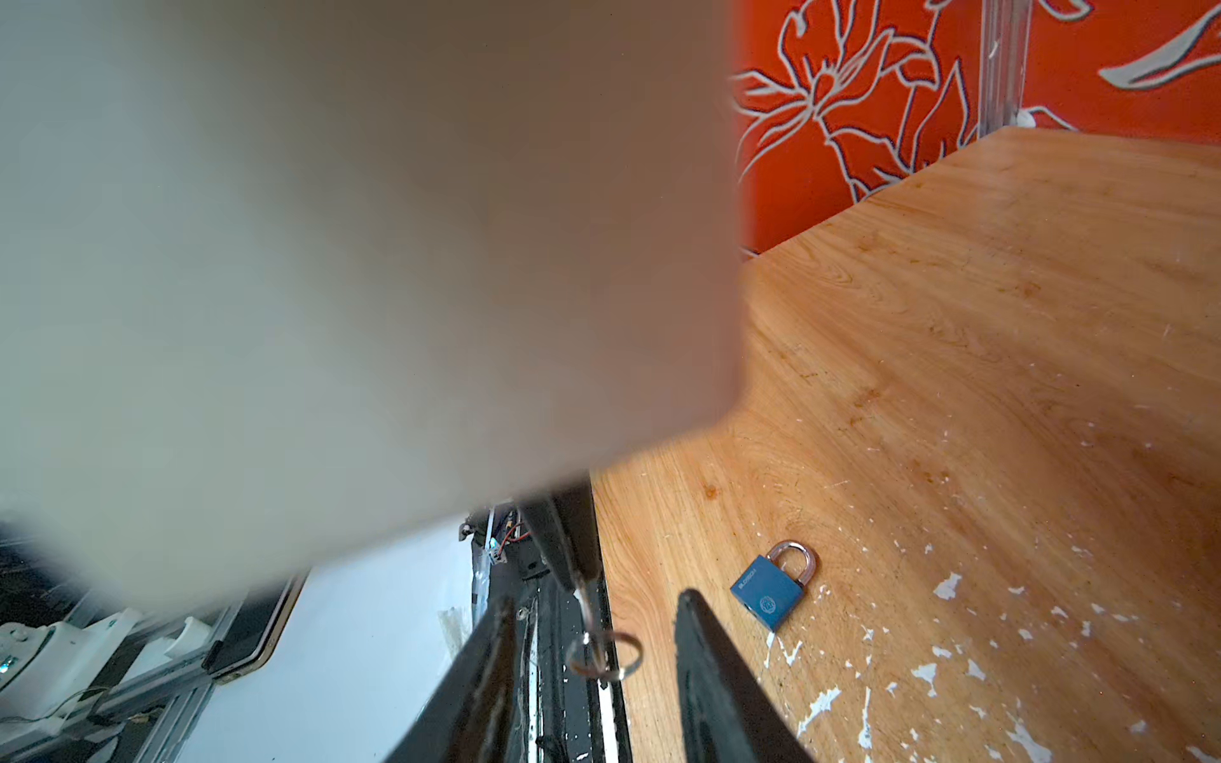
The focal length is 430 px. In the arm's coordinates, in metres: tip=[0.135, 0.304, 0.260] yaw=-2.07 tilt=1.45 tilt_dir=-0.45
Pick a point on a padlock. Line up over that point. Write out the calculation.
Padlock: pixel (765, 589)
Spot straight below the gripper: below the image
Error right in the image ≈ 0.029 m
Error up in the image ≈ 0.121 m
Image right, in the arm's axes = (cos(yaw), sin(yaw)) = (cos(-2.07), sin(-2.07)) = (-0.479, -0.878)
Image up, in the arm's axes = (-sin(yaw), cos(yaw)) = (0.878, -0.479)
Move = error right * image right + error up * image up = 0.029 * (-0.479, -0.878) + 0.121 * (0.878, -0.479) = (0.092, -0.083) m
New position = tip + move = (0.135, 0.304) + (0.092, -0.083) = (0.227, 0.221) m
Length of the move = sqrt(0.092^2 + (-0.083)^2) = 0.124 m
Lined up already (within 0.02 m)? 0.124 >= 0.02, so no
